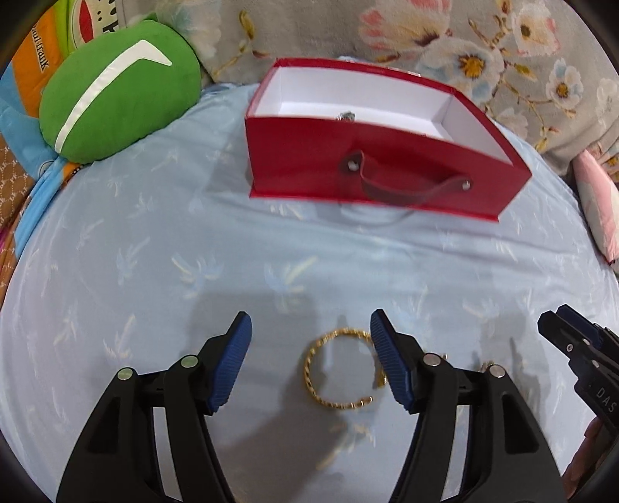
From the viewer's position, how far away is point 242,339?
103 millimetres

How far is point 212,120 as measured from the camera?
0.329 metres

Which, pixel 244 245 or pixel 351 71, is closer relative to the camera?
pixel 244 245

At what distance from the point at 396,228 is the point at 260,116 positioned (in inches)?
6.40

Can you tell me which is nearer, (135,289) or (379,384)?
(379,384)

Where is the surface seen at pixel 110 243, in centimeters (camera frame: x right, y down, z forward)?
(-21.5, -0.8, 19.1)

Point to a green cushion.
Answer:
(116,97)

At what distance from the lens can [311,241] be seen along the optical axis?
0.208 meters

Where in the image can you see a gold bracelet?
(341, 372)

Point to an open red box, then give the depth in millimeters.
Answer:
(379,166), 202 millimeters

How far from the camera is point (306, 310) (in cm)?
17.2

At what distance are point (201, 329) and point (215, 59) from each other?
0.519m

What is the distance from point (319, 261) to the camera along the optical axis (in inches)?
7.74

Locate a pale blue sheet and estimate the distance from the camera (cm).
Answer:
(155, 240), 19.8 cm

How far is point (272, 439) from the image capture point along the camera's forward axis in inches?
4.59

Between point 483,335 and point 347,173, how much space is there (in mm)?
198

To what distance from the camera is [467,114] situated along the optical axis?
0.953ft

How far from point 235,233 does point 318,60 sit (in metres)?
0.316

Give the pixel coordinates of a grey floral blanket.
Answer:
[426, 39]

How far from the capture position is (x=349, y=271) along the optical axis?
7.59 inches

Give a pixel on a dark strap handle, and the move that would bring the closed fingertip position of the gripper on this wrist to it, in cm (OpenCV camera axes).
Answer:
(401, 197), offset (7.9, -8.1, 6.0)

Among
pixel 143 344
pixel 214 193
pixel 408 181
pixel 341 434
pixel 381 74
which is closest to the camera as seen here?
pixel 341 434

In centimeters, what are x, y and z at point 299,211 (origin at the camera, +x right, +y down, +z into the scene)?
(-0.9, -3.9, 22.9)
